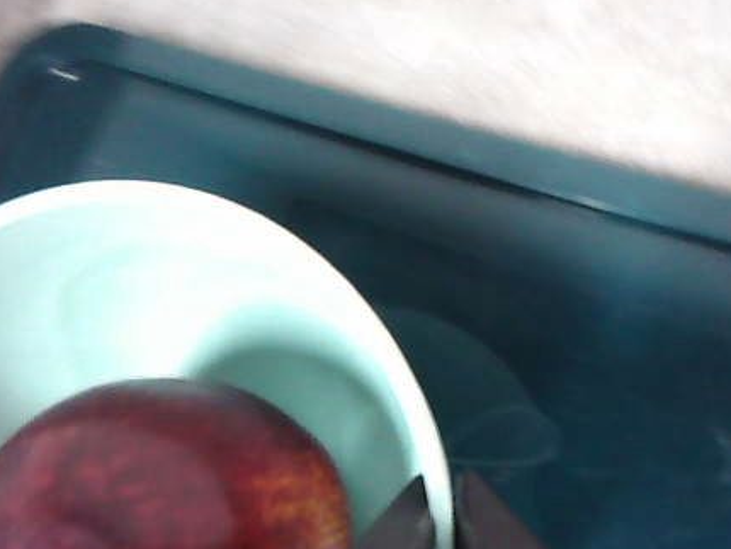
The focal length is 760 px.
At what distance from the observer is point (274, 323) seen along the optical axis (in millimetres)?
167

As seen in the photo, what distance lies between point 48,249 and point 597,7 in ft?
0.422

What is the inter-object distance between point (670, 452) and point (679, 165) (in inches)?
2.42

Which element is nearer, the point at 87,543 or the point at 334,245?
the point at 87,543

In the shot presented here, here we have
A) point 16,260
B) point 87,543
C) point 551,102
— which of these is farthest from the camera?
point 551,102

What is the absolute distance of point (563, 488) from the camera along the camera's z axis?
0.153 meters

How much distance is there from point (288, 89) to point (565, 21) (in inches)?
2.68

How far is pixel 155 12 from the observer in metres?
0.218

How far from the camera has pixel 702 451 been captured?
146 millimetres

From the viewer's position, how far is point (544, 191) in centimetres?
16.7

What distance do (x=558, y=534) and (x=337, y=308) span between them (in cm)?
7.4

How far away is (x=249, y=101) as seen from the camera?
0.196 meters

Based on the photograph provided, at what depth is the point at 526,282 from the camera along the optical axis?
0.542 ft

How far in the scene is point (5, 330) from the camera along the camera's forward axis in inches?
6.34

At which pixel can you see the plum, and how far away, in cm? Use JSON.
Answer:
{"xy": [148, 541], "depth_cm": 12.2}

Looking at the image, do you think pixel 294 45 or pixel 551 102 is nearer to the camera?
pixel 551 102

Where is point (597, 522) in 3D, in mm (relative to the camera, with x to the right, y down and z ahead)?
(47, 50, 150)

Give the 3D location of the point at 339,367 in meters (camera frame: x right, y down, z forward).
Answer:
(-0.006, 0.020, 0.165)
